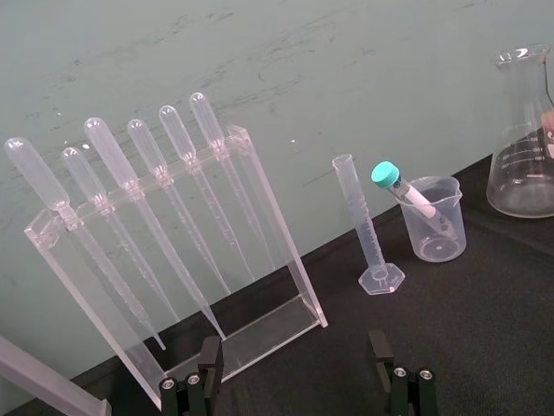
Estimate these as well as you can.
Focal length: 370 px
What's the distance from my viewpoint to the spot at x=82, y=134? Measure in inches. 21.0 in
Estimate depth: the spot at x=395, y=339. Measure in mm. 272 mm
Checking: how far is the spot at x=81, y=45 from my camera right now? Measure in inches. 19.6 in
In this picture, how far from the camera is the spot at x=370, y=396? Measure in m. 0.241 m
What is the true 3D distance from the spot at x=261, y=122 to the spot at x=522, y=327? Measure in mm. 463 mm
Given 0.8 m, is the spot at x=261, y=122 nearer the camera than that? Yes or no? yes
